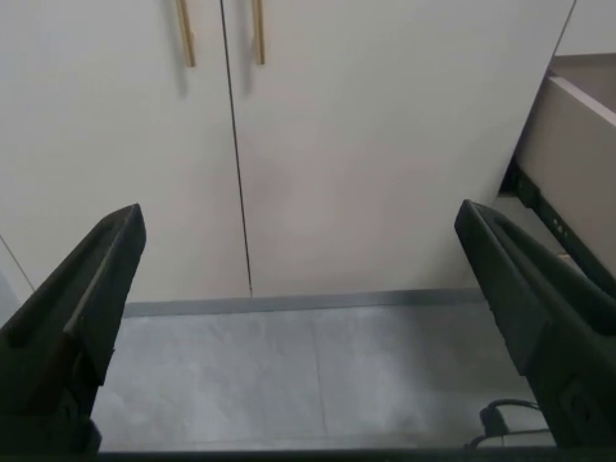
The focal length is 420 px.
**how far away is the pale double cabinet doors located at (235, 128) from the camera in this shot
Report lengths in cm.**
55.3

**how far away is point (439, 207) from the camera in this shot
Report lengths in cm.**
69.4

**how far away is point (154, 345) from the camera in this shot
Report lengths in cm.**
85.3

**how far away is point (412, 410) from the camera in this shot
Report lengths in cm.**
76.6

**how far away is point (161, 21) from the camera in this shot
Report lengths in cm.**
45.0

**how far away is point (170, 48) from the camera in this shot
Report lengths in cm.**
47.0

